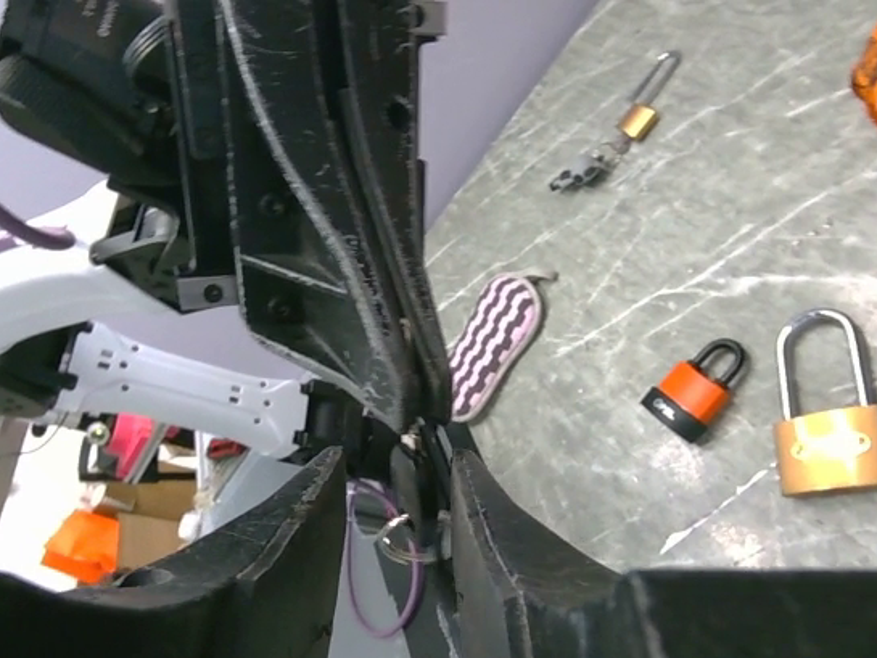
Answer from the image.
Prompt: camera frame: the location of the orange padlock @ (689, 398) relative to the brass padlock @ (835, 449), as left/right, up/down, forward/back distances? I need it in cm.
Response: left: 5.1, up: 2.7, forward: 7.5

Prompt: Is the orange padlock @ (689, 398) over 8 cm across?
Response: No.

